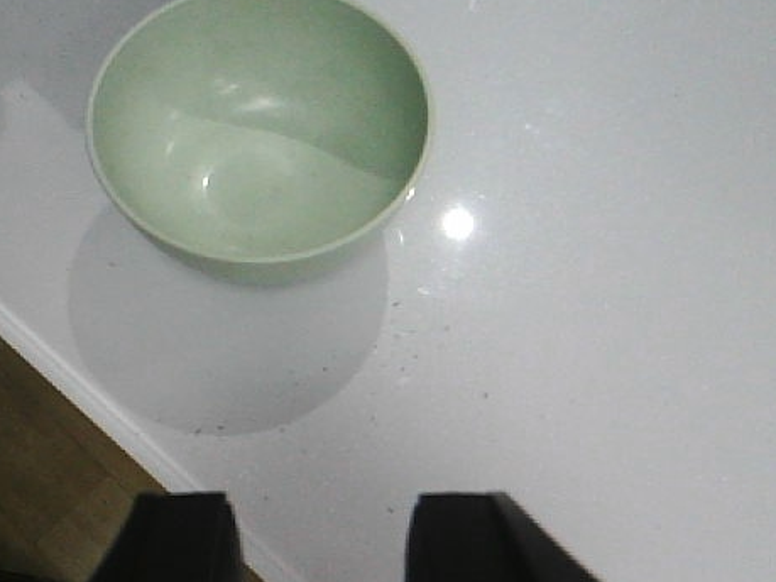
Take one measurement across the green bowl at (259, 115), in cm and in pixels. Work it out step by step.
True span: about 12.8 cm
Edges: (89, 148), (426, 100)
Apparent span = sqrt((426 - 89)^2 + (148 - 100)^2) = 340 px
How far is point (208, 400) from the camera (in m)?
0.34
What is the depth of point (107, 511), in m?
1.12
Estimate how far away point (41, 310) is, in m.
0.35
